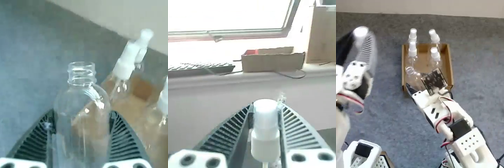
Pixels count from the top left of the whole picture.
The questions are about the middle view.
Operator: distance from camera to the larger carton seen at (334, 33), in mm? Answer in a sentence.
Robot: From the lens, the larger carton seen at (334, 33) is about 535 millimeters away.
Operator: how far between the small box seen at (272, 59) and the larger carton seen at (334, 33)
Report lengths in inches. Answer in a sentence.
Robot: A string stretched from the small box seen at (272, 59) to the larger carton seen at (334, 33) would measure 9.7 inches.
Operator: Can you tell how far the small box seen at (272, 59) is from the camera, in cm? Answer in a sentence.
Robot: The small box seen at (272, 59) has a depth from the camera of 48.2 centimeters.
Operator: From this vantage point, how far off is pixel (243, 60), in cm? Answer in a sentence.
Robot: Pixel (243, 60) lies at roughly 47.4 centimeters from the camera.
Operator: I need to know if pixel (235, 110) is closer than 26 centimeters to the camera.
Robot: No
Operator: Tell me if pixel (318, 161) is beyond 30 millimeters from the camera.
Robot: Yes
